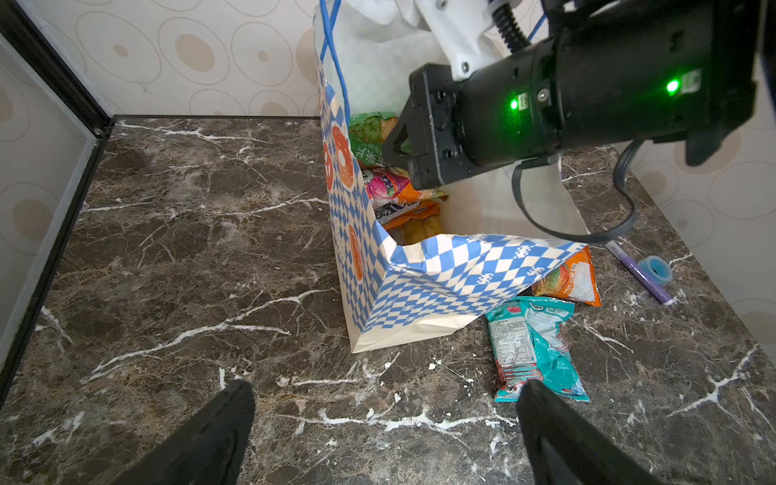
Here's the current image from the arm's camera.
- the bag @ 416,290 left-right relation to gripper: Right
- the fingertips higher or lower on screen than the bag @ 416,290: Lower
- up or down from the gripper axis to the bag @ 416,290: Down
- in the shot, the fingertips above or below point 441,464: Above
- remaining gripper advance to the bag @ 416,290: 0.10 metres
